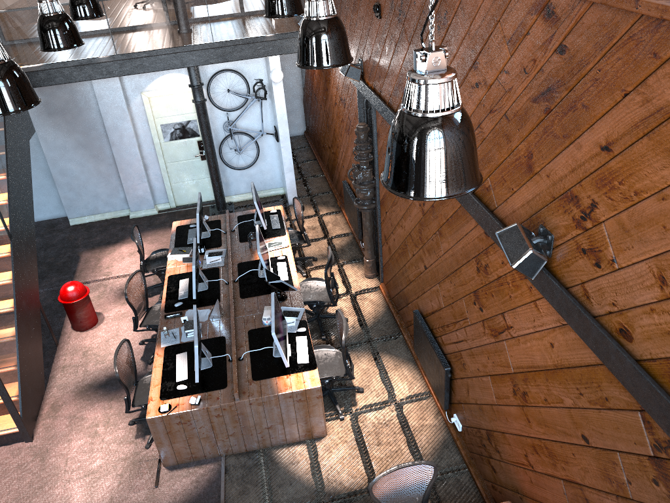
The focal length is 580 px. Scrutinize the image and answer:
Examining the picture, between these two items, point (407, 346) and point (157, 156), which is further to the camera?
point (157, 156)

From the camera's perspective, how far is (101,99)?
9.81 m

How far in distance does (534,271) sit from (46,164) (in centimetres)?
984

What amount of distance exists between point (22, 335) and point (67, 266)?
3081 mm

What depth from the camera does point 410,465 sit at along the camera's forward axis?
4592 mm

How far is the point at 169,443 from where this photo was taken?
19.3 feet

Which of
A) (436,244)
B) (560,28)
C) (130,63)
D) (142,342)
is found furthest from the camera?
(130,63)

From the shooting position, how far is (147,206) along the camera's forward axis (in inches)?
431

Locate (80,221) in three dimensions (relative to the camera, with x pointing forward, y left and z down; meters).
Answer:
(10.93, 4.79, -0.56)

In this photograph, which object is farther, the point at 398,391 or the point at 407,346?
the point at 407,346

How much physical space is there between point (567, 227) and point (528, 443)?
1.90 m

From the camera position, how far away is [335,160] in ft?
34.8

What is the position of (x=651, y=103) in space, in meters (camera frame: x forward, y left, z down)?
(2.45, -1.34, -0.63)

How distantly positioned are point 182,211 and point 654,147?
954 cm

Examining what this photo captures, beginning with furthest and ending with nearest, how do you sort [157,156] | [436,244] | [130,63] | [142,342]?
[157,156] > [130,63] > [142,342] > [436,244]

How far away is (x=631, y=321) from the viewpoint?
9.34ft

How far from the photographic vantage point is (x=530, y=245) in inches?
135

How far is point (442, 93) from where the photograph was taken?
7.58 feet

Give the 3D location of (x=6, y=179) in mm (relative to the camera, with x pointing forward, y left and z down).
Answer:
(7194, 4068, -888)

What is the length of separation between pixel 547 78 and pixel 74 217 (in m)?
9.83

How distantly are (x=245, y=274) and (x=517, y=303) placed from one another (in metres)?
4.37

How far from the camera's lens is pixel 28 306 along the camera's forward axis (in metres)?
7.12

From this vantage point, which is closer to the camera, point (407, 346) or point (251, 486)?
point (251, 486)
